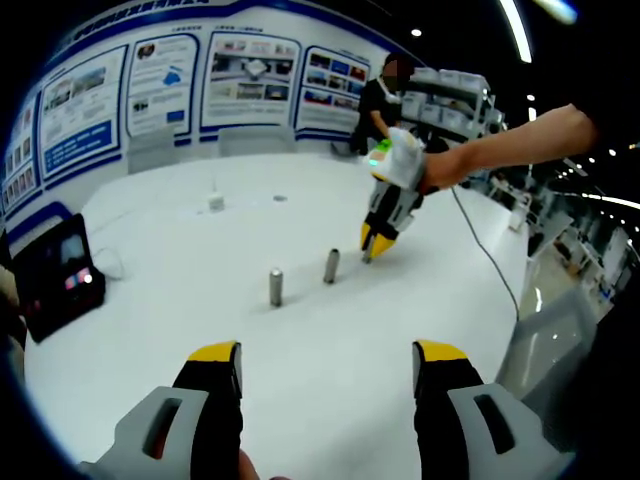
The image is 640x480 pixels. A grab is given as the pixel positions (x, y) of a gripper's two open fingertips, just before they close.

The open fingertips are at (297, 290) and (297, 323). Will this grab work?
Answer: No

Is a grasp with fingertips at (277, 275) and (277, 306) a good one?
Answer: Yes

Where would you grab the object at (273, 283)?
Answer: [[253, 287], [299, 292]]

